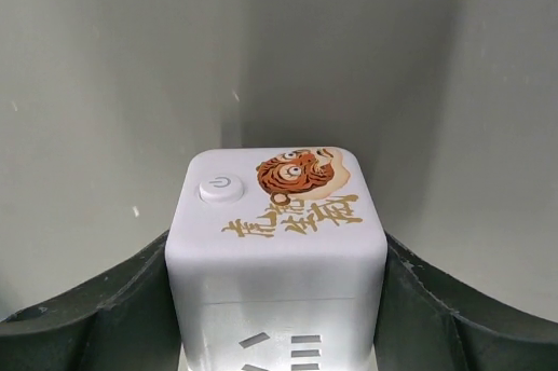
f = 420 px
### Please report the distance between the fingertips and the white plug seen at (277,244).
(A) 1.0 cm
(B) 1.6 cm
(C) 2.8 cm
(D) 4.6 cm
(D)

